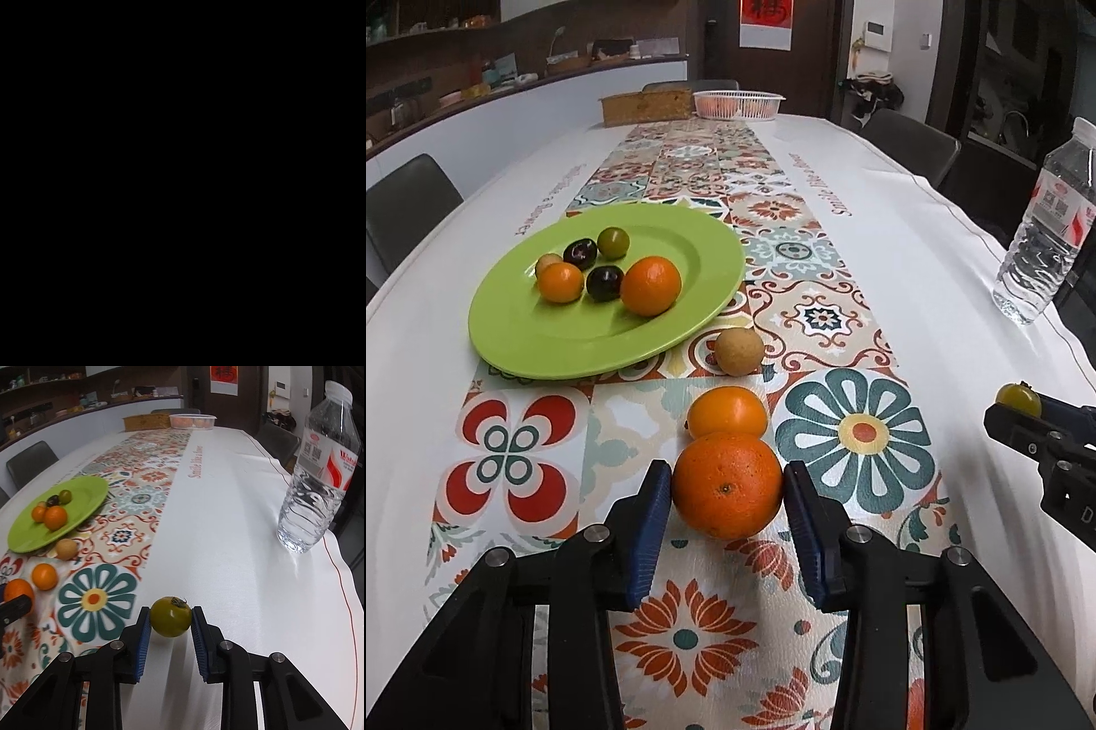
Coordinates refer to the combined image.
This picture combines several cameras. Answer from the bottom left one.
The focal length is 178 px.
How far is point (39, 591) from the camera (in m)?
0.172
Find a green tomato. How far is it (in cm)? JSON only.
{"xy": [171, 616], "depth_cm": 10.5}
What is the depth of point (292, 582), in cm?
16.6
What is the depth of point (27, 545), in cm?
20.2
